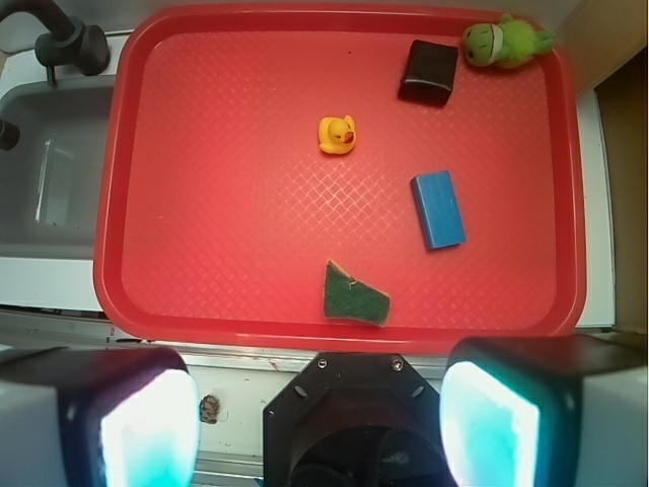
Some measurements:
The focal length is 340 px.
Question: Where should a robot be, right or left of the green plush toy, to push it away from the side edge of the picture it's nearest?
Answer: right

Question: If you swept your eyes down from the top edge of the picture, which of the yellow duck or the blue block at column 438, row 210 would you come to first?
Answer: the yellow duck

Question: Going sideways from the left border of the picture to the blue block at column 438, row 210, would the path cross the yellow duck's horizontal position?
Answer: yes

Question: Would panning the wrist camera slightly right bring the green plush toy nearer the image centre?
Answer: yes

